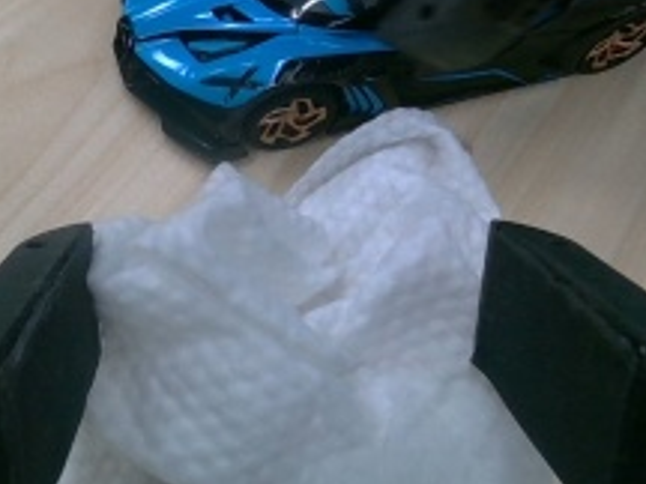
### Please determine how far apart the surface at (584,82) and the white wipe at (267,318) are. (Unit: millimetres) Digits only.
131

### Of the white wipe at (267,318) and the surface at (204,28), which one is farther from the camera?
surface at (204,28)

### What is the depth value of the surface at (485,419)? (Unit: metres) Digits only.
0.097

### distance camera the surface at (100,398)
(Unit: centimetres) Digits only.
9.2

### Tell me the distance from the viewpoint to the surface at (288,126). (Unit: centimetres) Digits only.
15.2

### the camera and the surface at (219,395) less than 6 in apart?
Yes

